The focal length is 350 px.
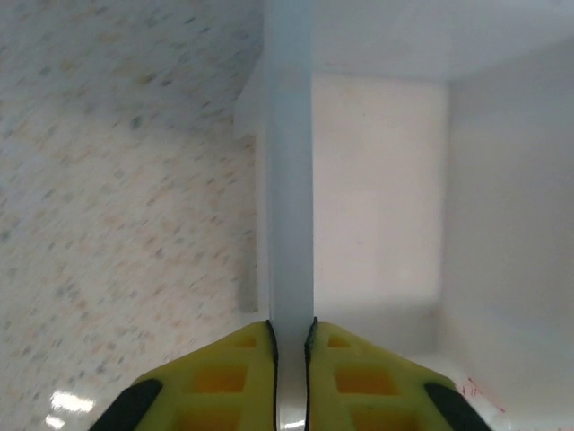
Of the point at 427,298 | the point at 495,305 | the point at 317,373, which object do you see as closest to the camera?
the point at 317,373

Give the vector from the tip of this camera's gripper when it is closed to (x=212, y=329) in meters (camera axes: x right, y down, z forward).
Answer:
(-0.036, 0.019, 0.071)

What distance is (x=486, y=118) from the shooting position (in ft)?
0.519

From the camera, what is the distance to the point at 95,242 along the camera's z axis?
0.148 m

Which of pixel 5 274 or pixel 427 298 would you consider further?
pixel 427 298

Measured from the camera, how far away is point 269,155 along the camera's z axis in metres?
0.079

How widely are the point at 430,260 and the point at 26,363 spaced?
0.194 metres

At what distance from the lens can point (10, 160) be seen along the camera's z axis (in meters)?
0.138

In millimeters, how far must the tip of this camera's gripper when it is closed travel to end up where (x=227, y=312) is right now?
78

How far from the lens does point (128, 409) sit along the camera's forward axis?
0.054m

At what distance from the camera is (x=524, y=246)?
14.7 centimetres

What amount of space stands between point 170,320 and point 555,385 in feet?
0.538

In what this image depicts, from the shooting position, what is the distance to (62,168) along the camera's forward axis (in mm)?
142

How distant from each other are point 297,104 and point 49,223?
0.404ft

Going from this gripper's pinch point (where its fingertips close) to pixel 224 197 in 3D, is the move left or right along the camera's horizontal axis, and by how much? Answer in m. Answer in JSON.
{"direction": "left", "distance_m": 0.029}

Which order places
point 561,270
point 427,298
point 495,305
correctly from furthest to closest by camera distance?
point 427,298 → point 495,305 → point 561,270

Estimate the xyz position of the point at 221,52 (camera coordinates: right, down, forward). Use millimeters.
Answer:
(-29, -71, 152)

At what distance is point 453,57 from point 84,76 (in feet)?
0.502

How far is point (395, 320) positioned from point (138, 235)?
134mm

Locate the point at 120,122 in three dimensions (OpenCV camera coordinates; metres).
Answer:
(-0.070, -0.039, 0.146)

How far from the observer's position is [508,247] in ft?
0.503

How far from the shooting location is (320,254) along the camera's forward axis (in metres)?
0.169

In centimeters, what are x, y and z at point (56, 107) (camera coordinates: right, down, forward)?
(-9.3, -4.3, 13.9)

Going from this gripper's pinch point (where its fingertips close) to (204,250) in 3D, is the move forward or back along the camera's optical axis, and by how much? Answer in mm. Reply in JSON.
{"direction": "forward", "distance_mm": 66}

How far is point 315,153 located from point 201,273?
76 mm

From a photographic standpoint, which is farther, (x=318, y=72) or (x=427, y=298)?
(x=427, y=298)
